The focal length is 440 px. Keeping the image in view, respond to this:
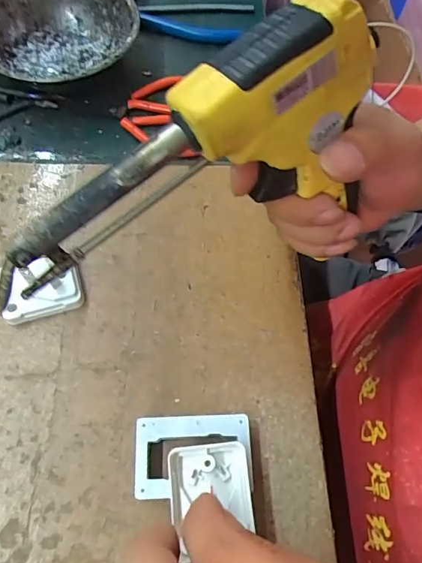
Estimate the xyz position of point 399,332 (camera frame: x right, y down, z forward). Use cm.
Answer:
(12.8, 3.5, 29.8)

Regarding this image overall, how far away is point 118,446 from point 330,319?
0.730 feet

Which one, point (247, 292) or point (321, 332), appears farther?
point (321, 332)

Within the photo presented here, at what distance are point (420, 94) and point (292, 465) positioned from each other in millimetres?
733

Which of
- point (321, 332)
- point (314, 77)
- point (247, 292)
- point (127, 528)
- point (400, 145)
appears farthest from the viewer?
point (321, 332)

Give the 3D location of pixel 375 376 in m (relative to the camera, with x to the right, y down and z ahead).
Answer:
(0.110, 0.063, 0.295)

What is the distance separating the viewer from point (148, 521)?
23.4cm

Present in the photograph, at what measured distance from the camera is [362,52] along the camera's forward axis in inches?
7.26

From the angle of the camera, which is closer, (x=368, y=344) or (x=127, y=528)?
(x=127, y=528)

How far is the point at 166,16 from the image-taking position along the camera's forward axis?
1.279 feet

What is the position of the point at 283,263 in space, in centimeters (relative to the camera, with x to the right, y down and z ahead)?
(5.0, -1.2, 30.1)

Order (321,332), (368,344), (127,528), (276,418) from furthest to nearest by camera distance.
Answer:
(321,332) → (368,344) → (276,418) → (127,528)

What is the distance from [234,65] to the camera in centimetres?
16.6

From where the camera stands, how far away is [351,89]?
0.194m

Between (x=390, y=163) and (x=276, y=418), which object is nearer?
(x=390, y=163)

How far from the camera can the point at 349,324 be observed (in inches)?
14.43

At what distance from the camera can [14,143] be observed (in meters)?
0.333

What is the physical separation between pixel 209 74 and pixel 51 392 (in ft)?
0.635

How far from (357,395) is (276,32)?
0.233 m

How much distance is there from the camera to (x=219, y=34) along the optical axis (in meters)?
0.385

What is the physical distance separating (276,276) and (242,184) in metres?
0.100

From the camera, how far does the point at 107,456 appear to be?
24.5 centimetres

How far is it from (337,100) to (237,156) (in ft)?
0.171
